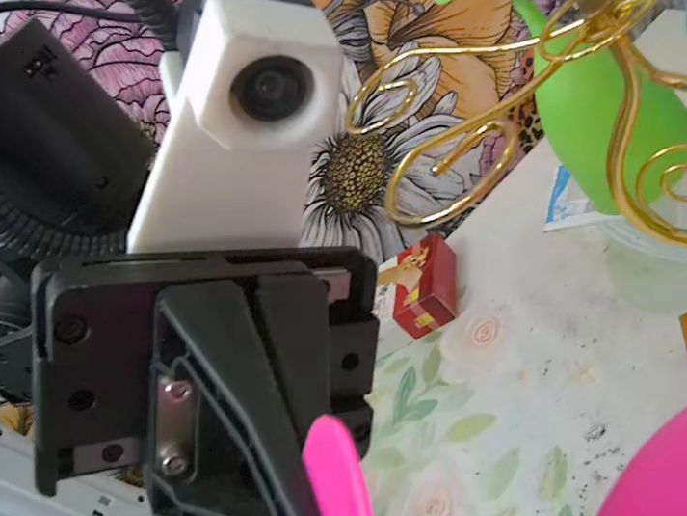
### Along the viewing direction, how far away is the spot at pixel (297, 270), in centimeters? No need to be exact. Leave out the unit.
20

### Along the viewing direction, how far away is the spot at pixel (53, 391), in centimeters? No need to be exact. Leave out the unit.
18

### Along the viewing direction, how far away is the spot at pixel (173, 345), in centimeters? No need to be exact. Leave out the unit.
18

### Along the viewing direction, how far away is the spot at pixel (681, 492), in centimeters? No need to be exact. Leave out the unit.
12

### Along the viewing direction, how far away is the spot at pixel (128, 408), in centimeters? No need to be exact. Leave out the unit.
19

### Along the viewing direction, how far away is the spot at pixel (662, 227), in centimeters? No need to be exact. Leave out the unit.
31

